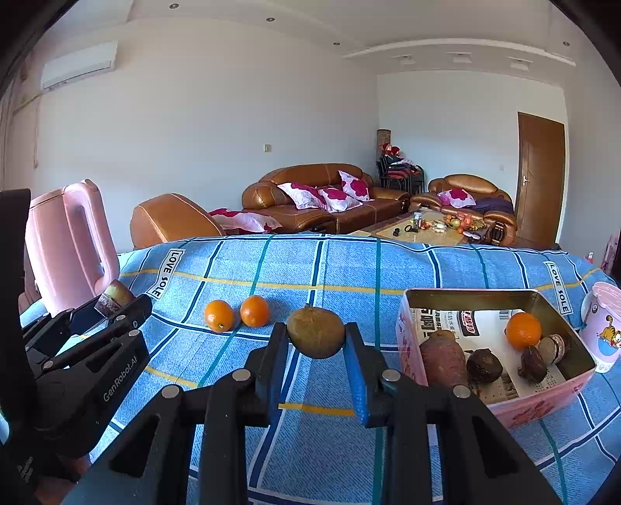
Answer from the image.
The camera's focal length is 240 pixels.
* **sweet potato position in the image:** 443,359
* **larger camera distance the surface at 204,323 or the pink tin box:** surface at 204,323
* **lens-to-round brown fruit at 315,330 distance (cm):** 10.8
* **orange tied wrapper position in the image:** orange tied wrapper not found
